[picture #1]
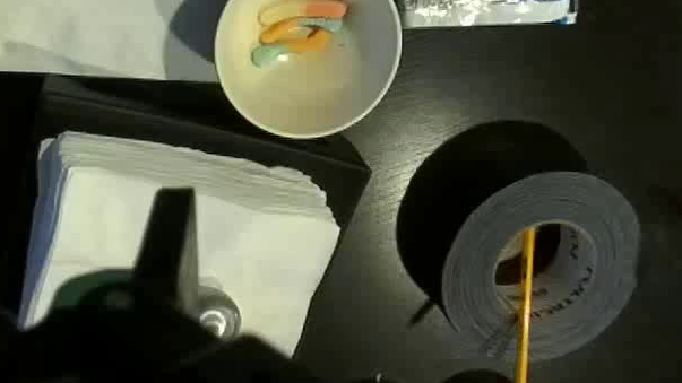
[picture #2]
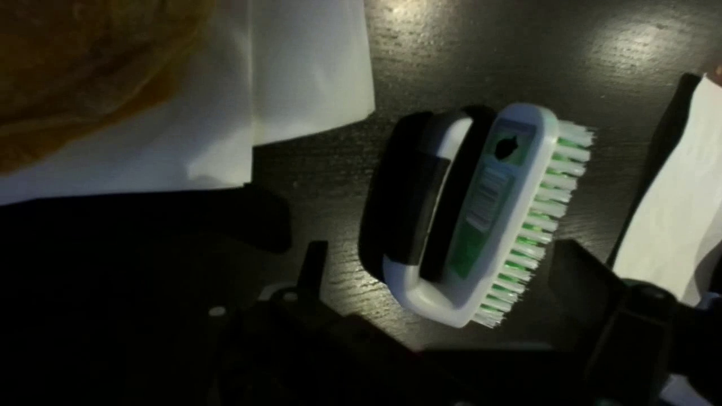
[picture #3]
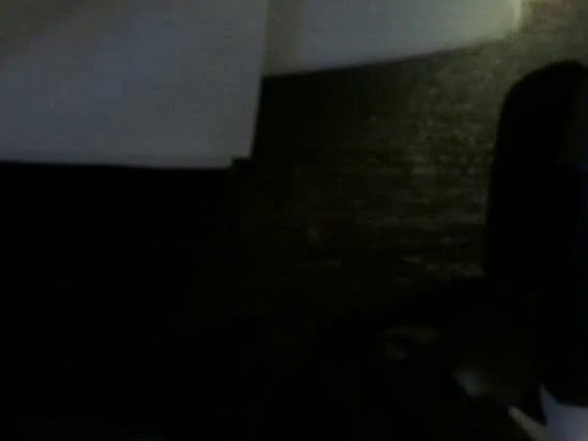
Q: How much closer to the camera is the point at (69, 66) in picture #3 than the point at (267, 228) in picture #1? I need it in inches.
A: 15.5
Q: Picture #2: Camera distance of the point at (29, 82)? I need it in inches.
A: 4.0
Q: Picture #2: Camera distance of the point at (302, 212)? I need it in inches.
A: 6.6
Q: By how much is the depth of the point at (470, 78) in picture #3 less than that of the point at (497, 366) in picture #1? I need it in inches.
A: 21.8
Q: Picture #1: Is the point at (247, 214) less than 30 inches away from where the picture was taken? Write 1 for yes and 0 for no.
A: 1
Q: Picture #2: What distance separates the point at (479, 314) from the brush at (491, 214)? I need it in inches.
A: 2.0
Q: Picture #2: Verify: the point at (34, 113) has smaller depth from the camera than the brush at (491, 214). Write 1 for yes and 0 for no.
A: 1
